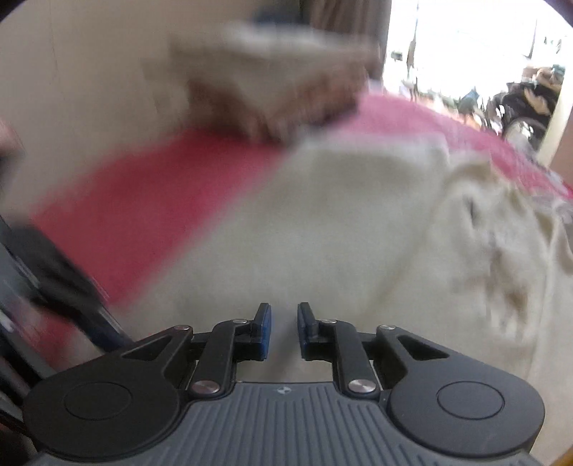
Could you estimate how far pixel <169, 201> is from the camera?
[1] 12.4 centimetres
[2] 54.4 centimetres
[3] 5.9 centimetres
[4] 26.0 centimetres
[4] 26.0 centimetres
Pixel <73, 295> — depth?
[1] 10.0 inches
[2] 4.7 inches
[2] 4.7 inches
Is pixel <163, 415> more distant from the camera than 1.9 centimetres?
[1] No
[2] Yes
[2] Yes
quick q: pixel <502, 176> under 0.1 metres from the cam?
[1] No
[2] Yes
[1] No
